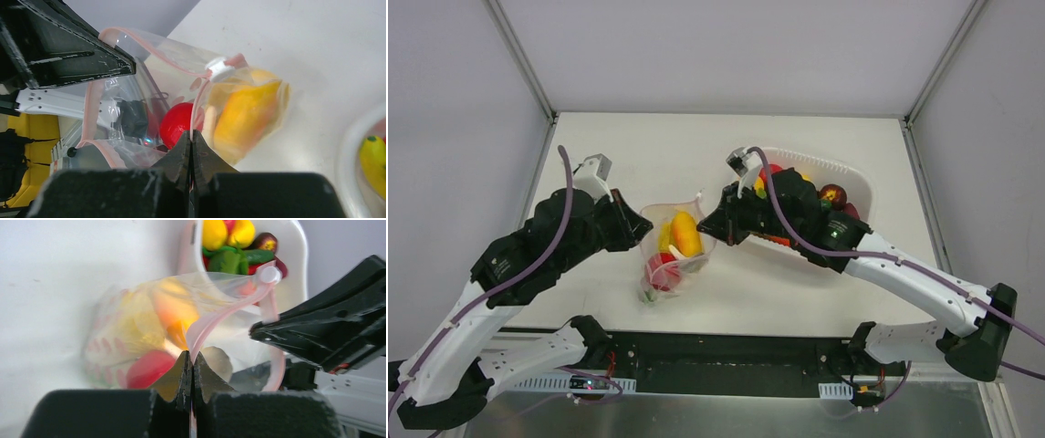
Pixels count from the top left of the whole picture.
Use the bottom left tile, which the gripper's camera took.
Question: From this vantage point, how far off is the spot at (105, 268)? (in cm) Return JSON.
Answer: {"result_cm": 41.4}

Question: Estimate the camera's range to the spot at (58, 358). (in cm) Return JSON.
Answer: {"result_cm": 36.1}

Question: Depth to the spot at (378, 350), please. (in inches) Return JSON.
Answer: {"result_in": 6.5}

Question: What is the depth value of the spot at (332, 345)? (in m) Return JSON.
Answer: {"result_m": 0.185}

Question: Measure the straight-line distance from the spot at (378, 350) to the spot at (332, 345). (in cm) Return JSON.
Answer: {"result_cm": 3.3}

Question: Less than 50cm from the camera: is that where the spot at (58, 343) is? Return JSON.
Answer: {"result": true}

